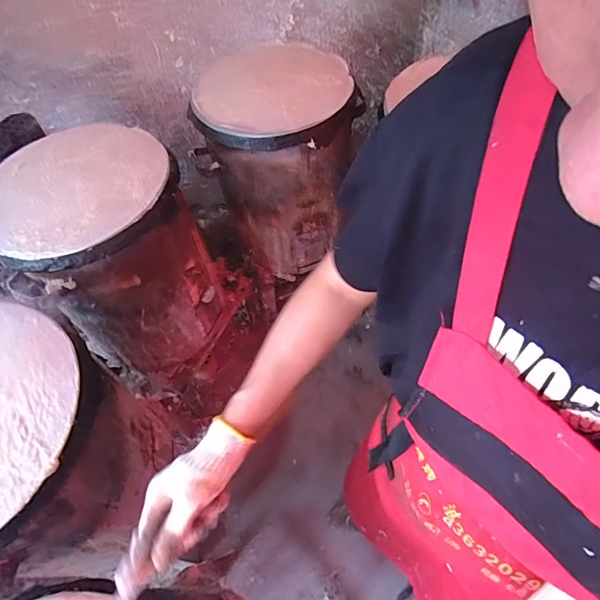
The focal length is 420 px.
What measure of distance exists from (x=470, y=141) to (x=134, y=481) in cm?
83.1

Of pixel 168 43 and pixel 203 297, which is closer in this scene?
pixel 203 297

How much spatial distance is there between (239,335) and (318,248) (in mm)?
508

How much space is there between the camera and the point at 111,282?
0.835 metres

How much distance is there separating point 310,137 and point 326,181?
0.519ft

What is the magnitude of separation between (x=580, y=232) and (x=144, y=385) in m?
1.509

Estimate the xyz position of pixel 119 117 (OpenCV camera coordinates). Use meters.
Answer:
(-0.680, -0.687, 1.585)

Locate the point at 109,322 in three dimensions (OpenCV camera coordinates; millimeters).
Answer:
(-429, 50, 955)

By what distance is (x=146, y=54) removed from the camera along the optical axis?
1.447m

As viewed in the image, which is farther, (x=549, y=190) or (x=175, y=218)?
(x=175, y=218)

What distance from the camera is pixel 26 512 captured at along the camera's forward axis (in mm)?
534

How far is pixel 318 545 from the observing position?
4.017 ft

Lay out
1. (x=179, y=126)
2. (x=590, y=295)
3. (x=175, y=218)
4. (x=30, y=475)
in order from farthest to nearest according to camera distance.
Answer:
(x=179, y=126) → (x=175, y=218) → (x=30, y=475) → (x=590, y=295)

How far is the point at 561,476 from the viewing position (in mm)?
253

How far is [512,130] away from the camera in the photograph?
218 mm

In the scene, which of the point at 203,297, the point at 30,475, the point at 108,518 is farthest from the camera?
the point at 203,297

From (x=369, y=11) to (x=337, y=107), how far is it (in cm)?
82.6

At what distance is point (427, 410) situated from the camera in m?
0.328

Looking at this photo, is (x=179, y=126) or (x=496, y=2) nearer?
(x=496, y=2)

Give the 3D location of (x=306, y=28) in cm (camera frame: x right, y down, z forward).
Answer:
(2.1, -96.0, 148.6)

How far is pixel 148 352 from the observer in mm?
1076

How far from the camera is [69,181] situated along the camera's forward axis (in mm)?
829

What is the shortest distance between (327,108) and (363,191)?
69.9cm
